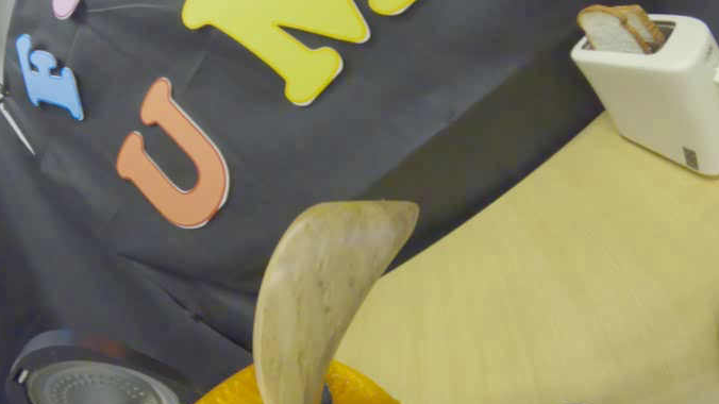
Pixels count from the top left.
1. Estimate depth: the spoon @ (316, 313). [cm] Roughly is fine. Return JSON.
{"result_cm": 8}
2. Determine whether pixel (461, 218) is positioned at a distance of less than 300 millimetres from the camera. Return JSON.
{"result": false}
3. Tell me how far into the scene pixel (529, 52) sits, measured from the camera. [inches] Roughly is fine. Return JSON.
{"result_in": 17}
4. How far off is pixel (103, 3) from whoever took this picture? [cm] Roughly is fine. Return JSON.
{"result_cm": 46}
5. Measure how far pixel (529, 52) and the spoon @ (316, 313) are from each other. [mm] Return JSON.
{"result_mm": 536}
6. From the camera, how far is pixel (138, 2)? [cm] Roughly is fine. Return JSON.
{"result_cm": 46}
